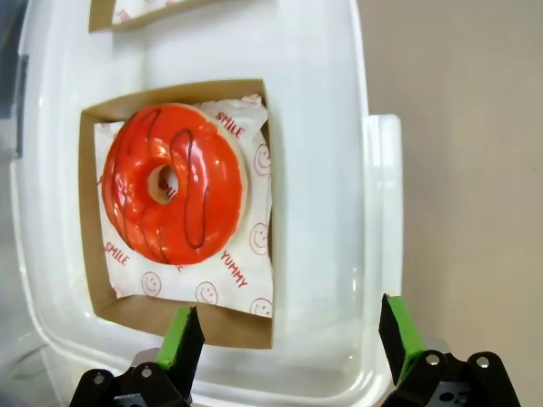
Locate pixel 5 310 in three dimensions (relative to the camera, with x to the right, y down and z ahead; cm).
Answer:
(-23.6, 9.3, 21.2)

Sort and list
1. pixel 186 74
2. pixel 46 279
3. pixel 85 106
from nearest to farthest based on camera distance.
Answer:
pixel 186 74
pixel 85 106
pixel 46 279

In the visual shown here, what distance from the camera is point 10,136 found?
21.9 cm

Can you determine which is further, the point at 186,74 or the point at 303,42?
the point at 186,74

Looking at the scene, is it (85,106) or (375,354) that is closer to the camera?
(375,354)

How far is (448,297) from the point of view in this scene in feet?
0.565

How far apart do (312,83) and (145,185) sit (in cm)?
11.1

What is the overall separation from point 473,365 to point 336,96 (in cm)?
14.8

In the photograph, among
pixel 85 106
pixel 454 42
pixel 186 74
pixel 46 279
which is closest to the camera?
pixel 454 42

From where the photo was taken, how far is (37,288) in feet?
0.802

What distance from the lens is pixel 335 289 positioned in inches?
7.22

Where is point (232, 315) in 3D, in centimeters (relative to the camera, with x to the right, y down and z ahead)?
(-2.4, 6.8, 19.3)

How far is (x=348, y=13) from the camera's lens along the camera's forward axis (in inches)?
6.52

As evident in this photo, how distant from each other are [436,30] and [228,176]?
0.150 m

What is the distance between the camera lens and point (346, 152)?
17.6 centimetres

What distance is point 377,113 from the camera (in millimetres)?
176

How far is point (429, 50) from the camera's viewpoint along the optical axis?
16.4 cm

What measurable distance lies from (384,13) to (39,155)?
295 millimetres

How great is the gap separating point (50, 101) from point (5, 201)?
9.7 cm

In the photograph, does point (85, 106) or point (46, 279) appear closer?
point (85, 106)

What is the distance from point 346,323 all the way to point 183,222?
0.110 meters

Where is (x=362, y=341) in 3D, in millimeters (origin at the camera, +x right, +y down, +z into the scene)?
(52, 78, 172)

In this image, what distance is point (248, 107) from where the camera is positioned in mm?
176
